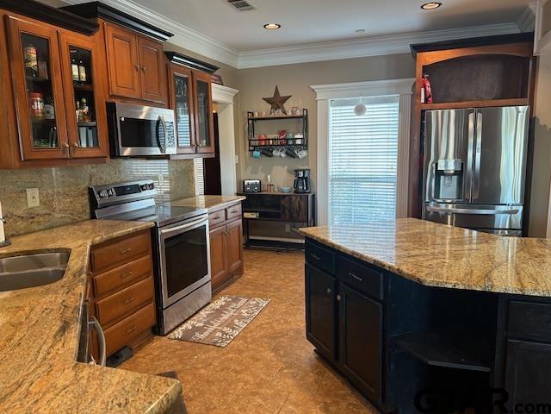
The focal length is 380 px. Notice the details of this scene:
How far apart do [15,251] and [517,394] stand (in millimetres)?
2477

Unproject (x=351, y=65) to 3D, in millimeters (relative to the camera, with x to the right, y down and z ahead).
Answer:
(968, -1788, 4887)

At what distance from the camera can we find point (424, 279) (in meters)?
1.58

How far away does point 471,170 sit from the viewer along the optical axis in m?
3.84

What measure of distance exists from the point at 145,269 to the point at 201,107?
1.92m

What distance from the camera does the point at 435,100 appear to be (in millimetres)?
4508

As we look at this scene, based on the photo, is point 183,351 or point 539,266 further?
point 183,351

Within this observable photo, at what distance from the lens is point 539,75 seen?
369 cm

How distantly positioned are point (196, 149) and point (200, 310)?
61.4 inches

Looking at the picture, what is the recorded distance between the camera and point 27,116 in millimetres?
2201

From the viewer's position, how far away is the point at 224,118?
206 inches

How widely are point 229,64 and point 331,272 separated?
382 centimetres

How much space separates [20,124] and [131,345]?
1586 millimetres

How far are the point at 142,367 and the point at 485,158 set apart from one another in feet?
11.7

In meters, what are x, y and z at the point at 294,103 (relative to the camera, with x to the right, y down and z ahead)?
(0.25, -1.39, 5.20)

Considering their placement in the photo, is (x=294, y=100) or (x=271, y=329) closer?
(x=271, y=329)

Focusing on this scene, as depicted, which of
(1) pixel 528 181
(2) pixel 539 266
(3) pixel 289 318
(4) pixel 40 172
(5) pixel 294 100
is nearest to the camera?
(2) pixel 539 266

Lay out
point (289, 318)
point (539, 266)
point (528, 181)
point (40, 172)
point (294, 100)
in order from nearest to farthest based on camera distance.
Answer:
point (539, 266) < point (40, 172) < point (289, 318) < point (528, 181) < point (294, 100)

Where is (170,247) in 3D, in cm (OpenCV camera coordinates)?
(-80, 31, 294)

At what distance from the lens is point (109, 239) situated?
2391 millimetres

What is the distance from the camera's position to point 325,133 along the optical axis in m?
5.09

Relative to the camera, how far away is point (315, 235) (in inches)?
93.4

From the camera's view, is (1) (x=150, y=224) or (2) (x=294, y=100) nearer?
(1) (x=150, y=224)
